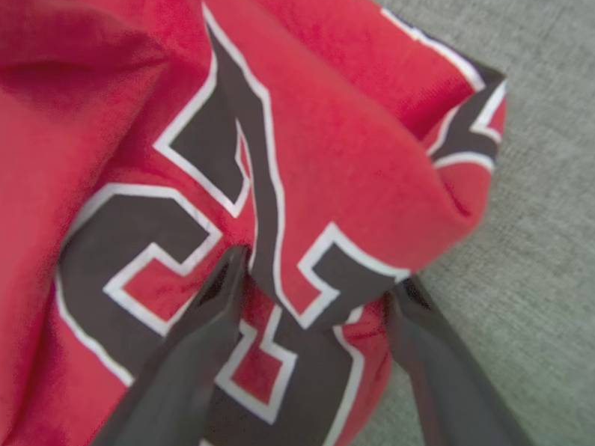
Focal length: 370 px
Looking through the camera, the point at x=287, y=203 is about 0.08m away.
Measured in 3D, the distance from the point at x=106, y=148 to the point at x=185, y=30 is 0.04m.
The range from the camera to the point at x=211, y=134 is 0.10m.
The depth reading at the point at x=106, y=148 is 0.10m.
